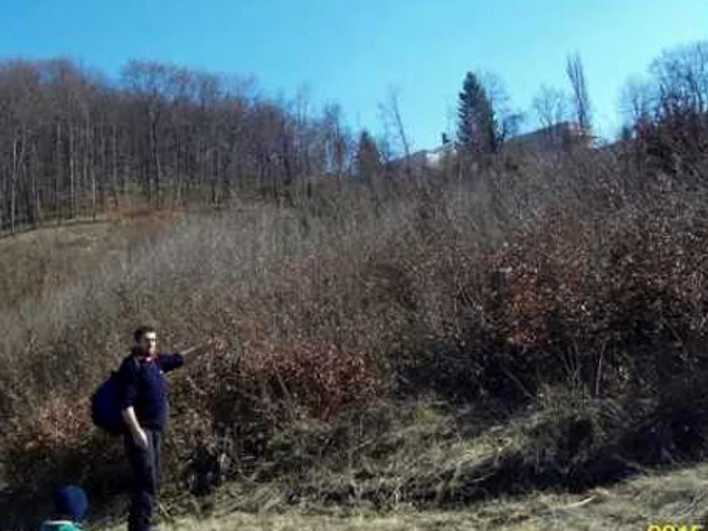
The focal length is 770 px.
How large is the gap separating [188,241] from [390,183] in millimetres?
5573

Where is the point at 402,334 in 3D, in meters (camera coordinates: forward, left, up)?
(9.70, -0.61, -0.86)

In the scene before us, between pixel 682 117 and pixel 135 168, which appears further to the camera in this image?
pixel 135 168

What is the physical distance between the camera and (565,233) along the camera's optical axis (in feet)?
34.1

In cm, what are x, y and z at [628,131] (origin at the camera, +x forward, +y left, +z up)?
(1613, -563, 277)

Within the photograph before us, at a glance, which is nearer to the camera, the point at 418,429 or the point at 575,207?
the point at 418,429

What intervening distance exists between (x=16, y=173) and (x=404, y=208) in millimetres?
53532

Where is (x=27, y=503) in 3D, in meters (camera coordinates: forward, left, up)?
(9.50, 4.07, -2.97)

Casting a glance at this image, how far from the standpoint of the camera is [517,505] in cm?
635

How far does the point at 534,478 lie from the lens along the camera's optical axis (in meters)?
6.72

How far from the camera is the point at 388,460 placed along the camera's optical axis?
7.76 m

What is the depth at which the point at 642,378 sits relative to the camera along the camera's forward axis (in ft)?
24.8

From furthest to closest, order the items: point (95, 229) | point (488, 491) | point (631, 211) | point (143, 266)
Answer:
1. point (95, 229)
2. point (143, 266)
3. point (631, 211)
4. point (488, 491)

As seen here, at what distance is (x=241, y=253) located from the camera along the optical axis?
1490 centimetres

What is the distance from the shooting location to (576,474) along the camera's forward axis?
658cm

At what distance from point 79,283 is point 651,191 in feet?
38.2

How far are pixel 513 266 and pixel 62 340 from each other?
25.4 feet

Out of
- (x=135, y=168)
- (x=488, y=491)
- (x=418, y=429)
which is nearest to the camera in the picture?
(x=488, y=491)

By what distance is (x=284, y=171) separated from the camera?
206ft

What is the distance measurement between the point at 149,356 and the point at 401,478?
2.66 meters

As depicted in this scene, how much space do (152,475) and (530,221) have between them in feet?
21.7

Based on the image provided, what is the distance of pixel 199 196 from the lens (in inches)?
2426

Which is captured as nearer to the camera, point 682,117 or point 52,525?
point 52,525
